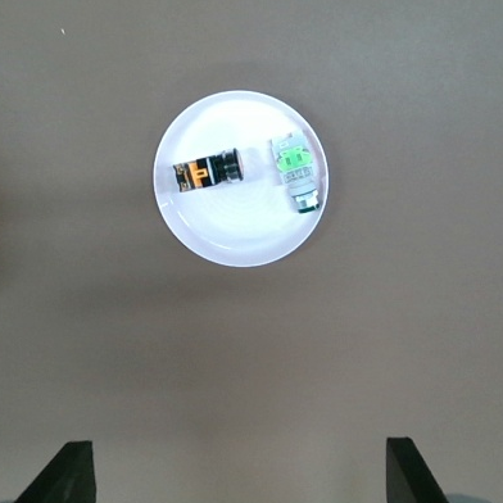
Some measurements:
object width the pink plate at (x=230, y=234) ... 18.5 cm.
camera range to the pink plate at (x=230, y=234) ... 55.0 cm.
